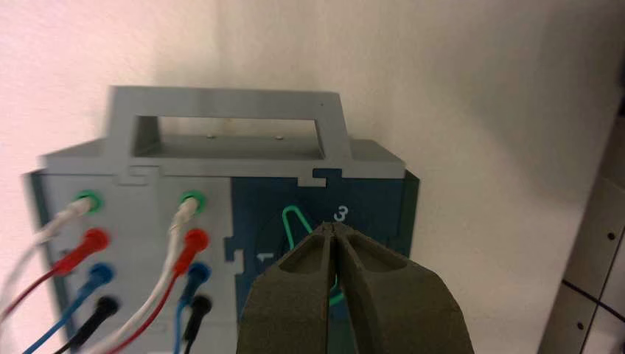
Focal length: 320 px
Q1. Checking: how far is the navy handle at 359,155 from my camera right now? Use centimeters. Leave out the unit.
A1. not in the image

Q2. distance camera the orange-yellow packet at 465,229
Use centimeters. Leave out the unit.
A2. no orange-yellow packet in view

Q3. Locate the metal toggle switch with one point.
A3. not visible

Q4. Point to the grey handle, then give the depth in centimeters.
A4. 229,103, 17.0 cm

